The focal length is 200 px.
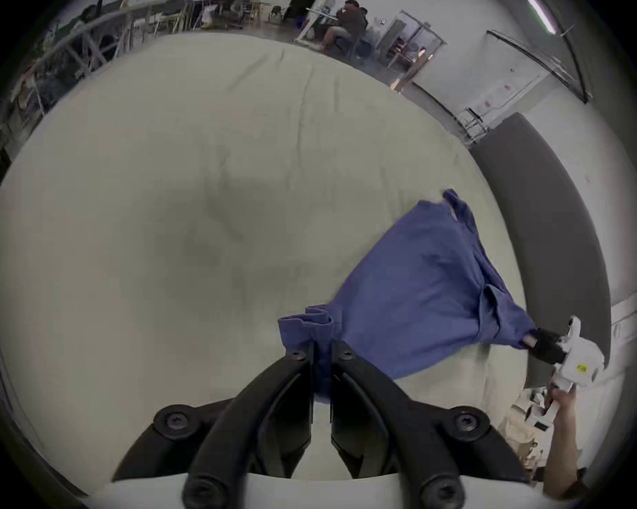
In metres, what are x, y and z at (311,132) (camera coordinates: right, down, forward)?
(-0.012, -0.206, 0.291)

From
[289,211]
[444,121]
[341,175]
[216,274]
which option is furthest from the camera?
[444,121]

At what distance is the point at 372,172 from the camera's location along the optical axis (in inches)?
12.31

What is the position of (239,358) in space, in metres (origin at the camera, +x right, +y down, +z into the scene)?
(-0.070, 0.093, 0.150)

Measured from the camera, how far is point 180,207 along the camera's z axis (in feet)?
0.561

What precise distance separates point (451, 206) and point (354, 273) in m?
0.377

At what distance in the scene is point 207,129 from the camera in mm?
214

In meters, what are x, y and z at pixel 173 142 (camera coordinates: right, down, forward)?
(-0.194, -0.151, 0.188)

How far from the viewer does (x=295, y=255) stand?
0.675ft

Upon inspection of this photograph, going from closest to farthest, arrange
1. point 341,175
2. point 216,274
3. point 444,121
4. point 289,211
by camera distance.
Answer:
point 216,274, point 289,211, point 341,175, point 444,121

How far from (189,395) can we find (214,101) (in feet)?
1.337

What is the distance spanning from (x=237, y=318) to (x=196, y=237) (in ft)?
0.288

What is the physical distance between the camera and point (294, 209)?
225 millimetres

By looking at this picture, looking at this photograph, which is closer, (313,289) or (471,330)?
(313,289)

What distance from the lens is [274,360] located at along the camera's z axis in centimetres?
16.2

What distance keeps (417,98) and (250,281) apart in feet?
18.622

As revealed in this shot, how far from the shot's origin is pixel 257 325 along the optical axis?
0.548 feet

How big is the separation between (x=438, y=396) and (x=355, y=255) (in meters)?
0.272

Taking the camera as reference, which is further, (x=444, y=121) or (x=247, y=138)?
(x=444, y=121)

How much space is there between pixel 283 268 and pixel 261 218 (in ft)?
0.196

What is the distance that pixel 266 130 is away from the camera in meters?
0.253

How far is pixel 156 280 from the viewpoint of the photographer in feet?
0.462

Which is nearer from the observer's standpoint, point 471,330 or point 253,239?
point 253,239
